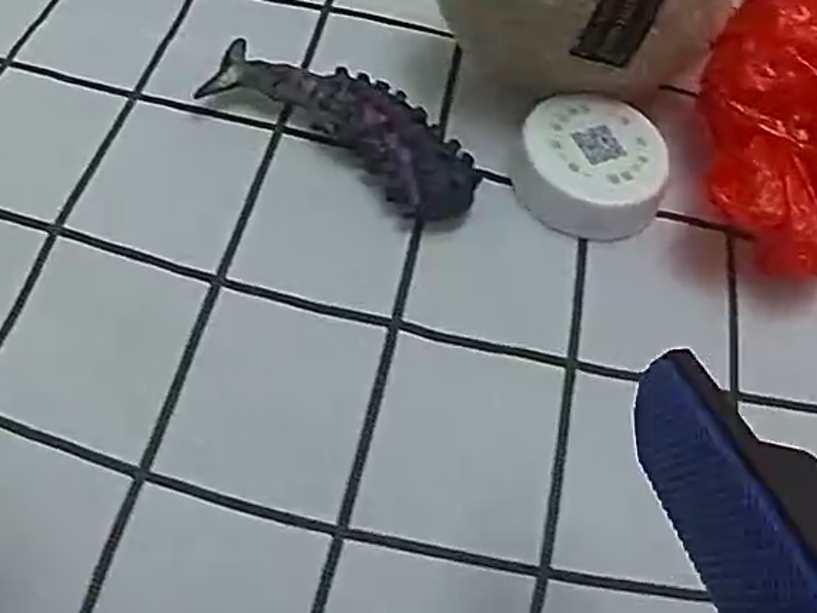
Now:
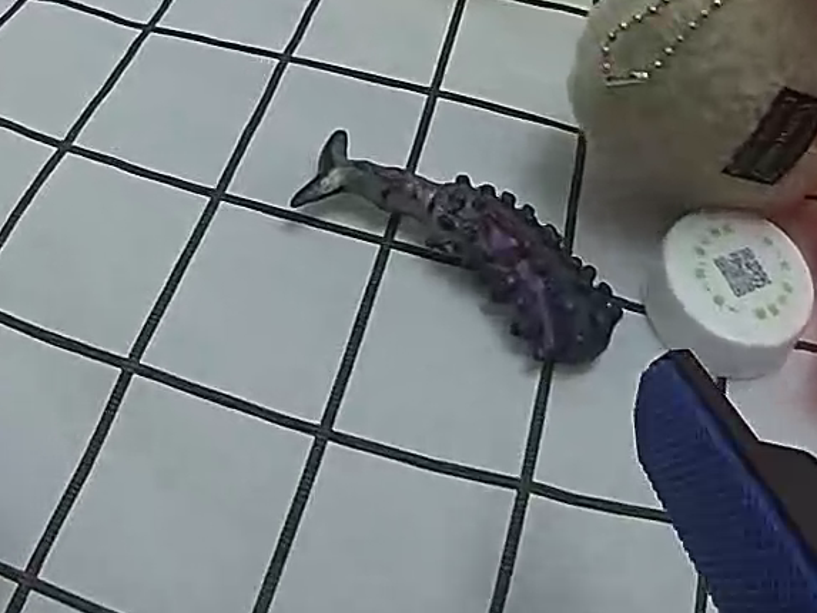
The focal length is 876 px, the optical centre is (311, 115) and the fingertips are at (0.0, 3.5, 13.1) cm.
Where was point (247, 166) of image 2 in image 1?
[160, 72]
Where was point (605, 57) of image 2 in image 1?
out of view
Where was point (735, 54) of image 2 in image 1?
out of view
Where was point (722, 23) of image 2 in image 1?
out of view
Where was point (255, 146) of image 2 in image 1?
[168, 56]
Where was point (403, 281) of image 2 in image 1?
[292, 159]
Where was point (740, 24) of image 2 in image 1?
out of view
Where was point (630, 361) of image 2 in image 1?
[495, 223]
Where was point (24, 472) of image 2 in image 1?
out of view
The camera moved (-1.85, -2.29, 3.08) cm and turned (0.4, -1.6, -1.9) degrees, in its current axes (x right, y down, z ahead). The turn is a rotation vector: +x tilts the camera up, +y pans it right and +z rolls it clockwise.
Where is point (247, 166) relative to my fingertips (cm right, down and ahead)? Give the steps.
Same point in image 1: (160, 72)
Lens distortion: small
Corrected for the turn = (160, 72) rotated by (-0.4, 1.6, 1.9) degrees = (187, 74)
Disparity in y = 74 − 166 = -92 px
Pixels from centre = 74 − 115 = -41 px
Depth = (focal length × move down − pixels from centre × move ahead) / disparity = (876 × (-2.29) − (-41) × 3.08) / (-92) = (-2006.04 − (-126.28)) / (-92) = -1879.76 / (-92) = 20.4 cm
Right of the camera = (x − centre x) × depth / focal length = (247 − 311) × 20.4 / 876 = -1.5 cm
Down from the camera = (y − centre y) × depth / focal length = (166 − 115) × 20.4 / 876 = 1.2 cm
From the fingertips = (right, down, depth) − fingertips = (-1.5, 1.2, 20.4) − (0.0, 3.5, 13.1) = (-1.5, -2.3, 7.3) cm
Between the fingers? no
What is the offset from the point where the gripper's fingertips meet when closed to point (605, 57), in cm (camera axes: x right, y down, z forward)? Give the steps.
Same point in image 1: out of view, so can't triangulate
Depth ≈ 17.0 cm
Right of the camera ≈ 5.9 cm
Down from the camera ≈ -1.2 cm
From the fingertips = (right, down, depth) − fingertips = (5.9, -1.2, 17.0) − (0.0, 3.5, 13.1) = (5.9, -4.7, 3.9) cm
Between the fingers? no
